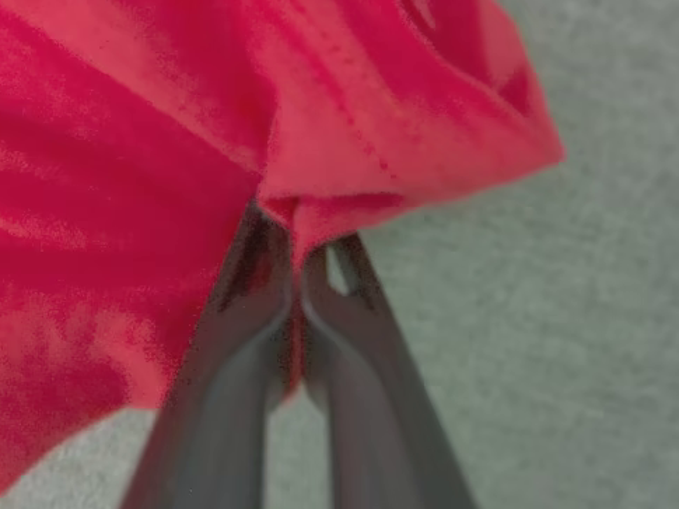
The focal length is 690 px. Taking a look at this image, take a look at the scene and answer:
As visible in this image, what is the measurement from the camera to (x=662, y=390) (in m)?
0.12

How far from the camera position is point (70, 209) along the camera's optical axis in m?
0.10

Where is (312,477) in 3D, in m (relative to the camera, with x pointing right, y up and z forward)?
(-0.005, -0.038, 0.124)

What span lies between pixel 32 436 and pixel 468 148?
85 mm

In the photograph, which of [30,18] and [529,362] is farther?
[529,362]

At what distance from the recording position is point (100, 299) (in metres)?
0.11

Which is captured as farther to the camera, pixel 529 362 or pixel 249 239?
pixel 529 362

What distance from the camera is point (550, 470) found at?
0.13 metres

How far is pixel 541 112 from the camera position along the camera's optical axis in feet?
0.33

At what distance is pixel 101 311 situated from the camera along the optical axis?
0.11 metres

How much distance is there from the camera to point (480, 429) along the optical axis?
123 millimetres

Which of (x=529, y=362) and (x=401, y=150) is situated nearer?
(x=401, y=150)

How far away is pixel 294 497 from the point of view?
126 millimetres

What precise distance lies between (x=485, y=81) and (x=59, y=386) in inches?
3.23

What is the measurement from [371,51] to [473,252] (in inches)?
1.43

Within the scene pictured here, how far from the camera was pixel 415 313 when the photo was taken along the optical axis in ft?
0.37

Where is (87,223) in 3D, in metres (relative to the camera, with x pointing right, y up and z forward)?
(-0.039, 0.005, 0.104)

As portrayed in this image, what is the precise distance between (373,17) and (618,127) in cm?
4.1

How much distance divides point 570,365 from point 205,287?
62mm

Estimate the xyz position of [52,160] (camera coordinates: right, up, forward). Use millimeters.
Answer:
(-43, 14, 100)

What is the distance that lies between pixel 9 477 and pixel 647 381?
0.358ft
